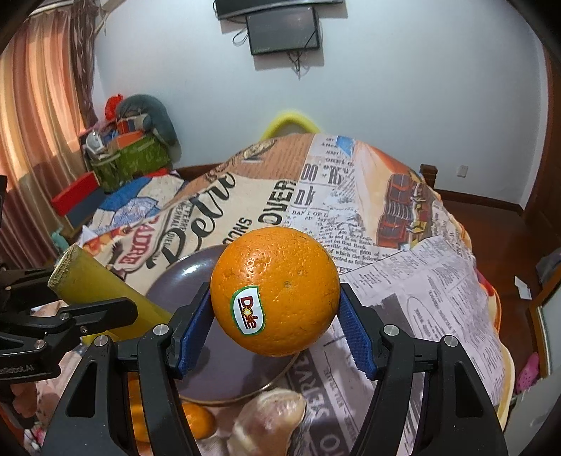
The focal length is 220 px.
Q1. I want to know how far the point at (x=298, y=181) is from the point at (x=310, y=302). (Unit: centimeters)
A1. Estimated: 37.5 cm.

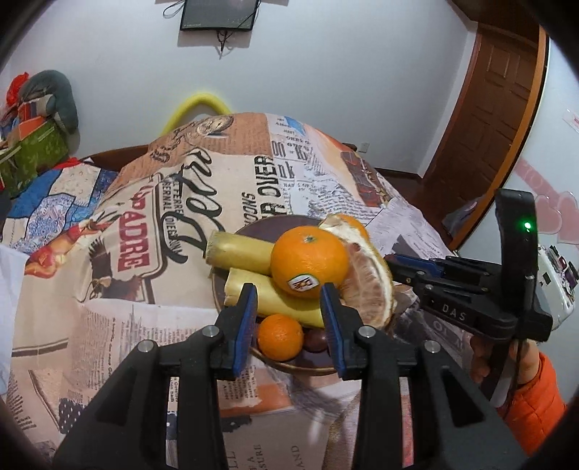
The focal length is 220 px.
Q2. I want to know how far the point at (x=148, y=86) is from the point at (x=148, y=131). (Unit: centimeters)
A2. Estimated: 29.5 cm.

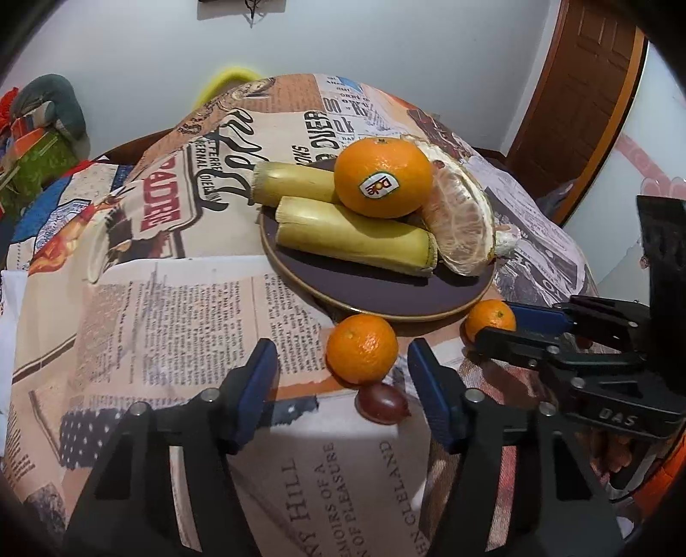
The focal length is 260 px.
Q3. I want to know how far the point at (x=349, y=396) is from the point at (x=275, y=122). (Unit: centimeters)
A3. Estimated: 39.6 cm.

